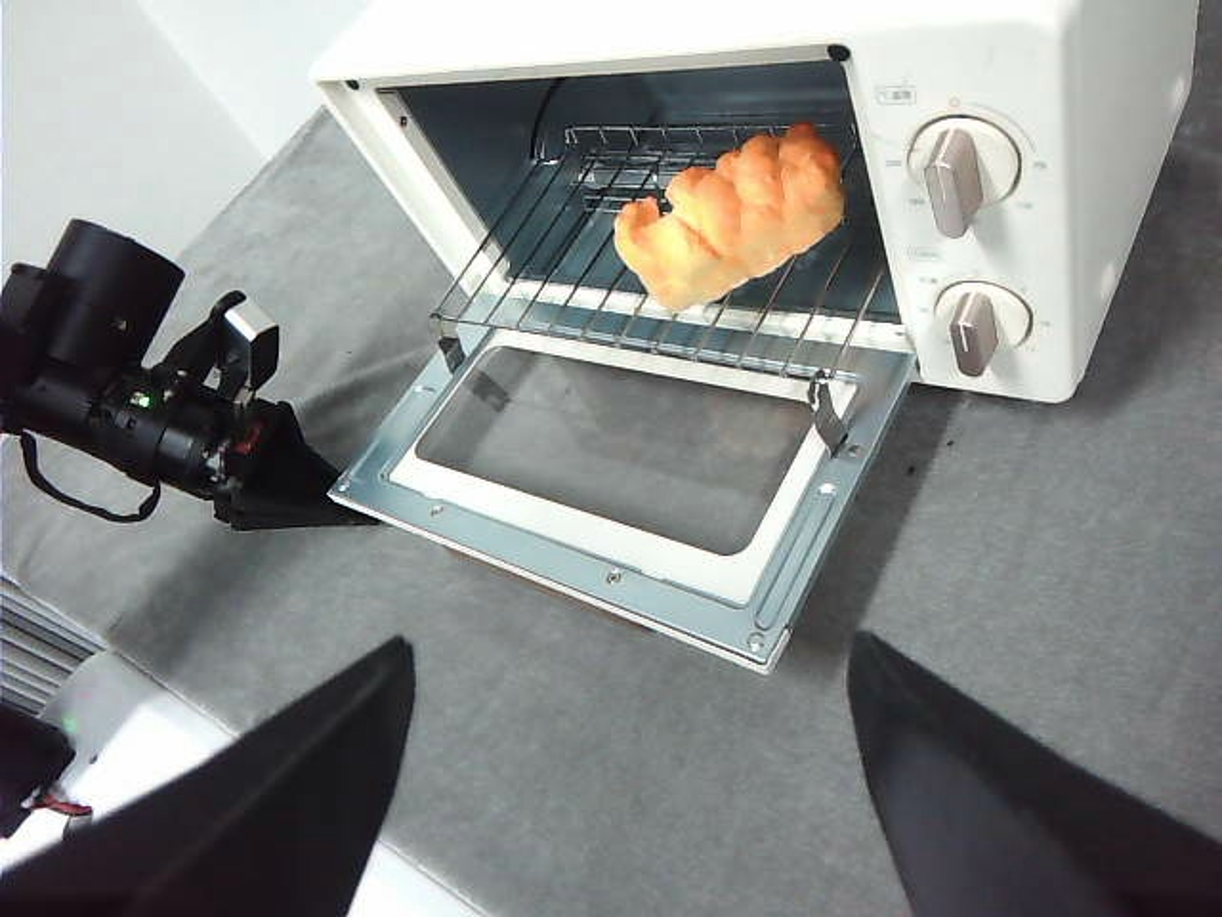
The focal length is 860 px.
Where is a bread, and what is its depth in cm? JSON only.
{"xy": [745, 214], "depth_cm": 38.3}
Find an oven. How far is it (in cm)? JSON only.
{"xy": [659, 463], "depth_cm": 47.3}
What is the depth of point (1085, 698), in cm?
32.3
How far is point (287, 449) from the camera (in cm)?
50.7
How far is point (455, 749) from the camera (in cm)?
41.6
